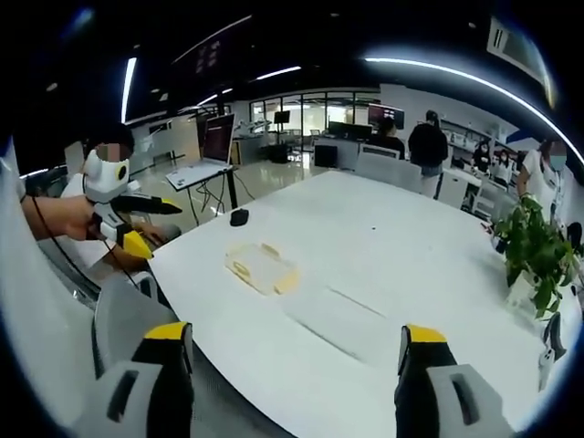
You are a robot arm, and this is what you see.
distant one of the spot at column 283, row 269, the spot at column 315, row 373:
spot at column 283, row 269
distance camera to the spot at column 286, row 346 (inches):
11.4
range to the spot at column 277, row 213 (inches):
28.1
viewer distance to the spot at column 299, row 72 (inches):
159.5
the spot at column 255, row 119 camera range (inches):
212.3
measured depth of the spot at column 291, row 162 (inches):
186.2
